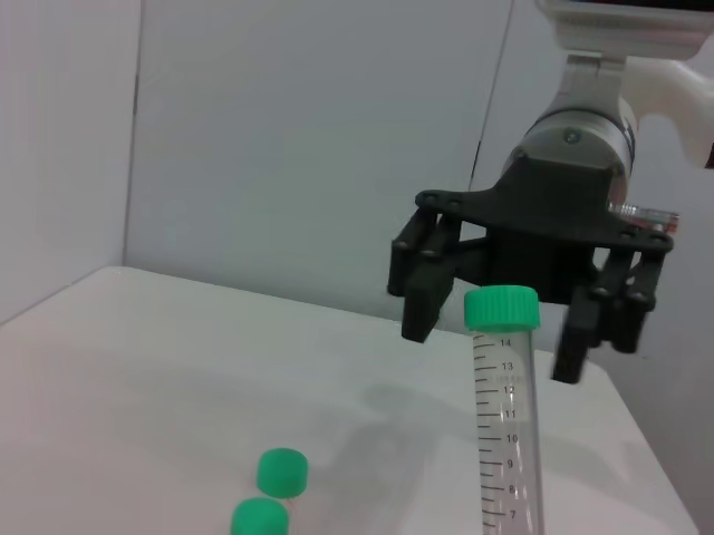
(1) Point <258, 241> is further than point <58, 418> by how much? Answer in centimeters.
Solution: about 31.6 cm
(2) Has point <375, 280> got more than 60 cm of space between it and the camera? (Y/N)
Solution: Y
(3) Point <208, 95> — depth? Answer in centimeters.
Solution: about 75.1 cm
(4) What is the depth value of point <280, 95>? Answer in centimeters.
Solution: about 74.6 cm
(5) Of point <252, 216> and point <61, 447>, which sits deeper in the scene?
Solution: point <252, 216>
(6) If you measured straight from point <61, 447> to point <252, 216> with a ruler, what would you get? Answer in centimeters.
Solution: about 39.0 cm
